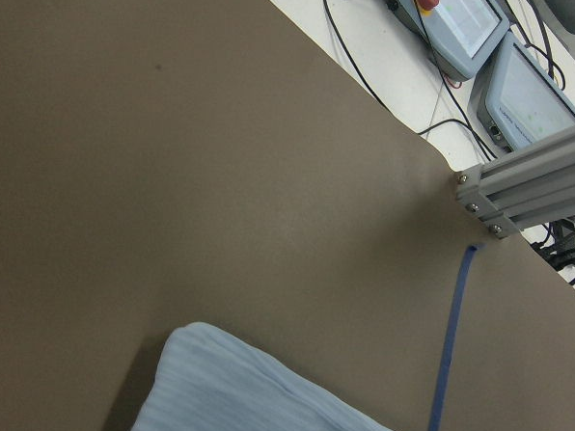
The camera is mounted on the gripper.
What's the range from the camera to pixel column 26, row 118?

22.1 cm.

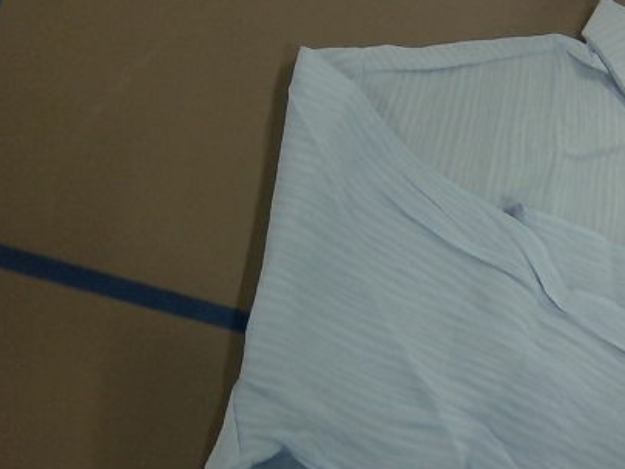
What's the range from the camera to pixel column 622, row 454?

35.3 cm.

